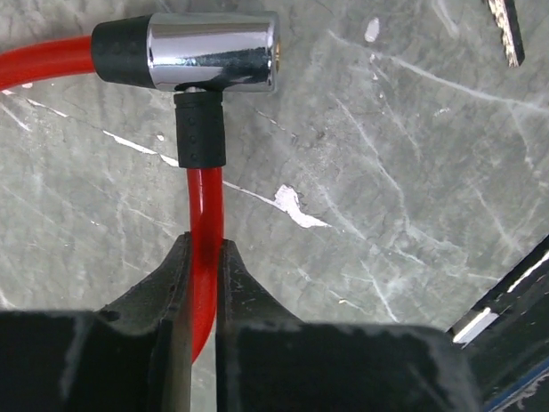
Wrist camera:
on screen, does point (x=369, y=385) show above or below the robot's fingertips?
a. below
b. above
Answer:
a.
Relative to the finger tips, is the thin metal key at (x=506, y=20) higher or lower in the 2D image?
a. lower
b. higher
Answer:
b.
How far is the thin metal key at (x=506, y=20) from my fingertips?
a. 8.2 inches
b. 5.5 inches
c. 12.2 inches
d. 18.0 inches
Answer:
b.
